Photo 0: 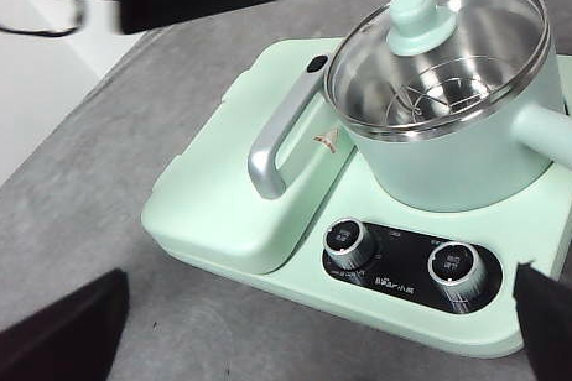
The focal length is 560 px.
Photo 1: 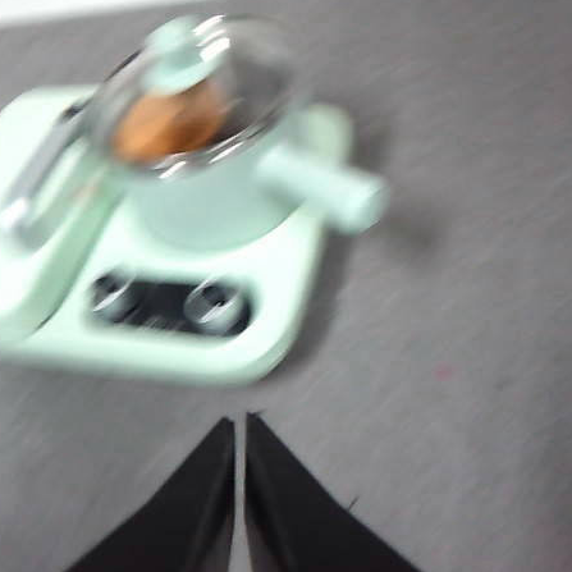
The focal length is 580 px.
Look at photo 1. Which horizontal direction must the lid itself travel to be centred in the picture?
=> right
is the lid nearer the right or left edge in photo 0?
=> right
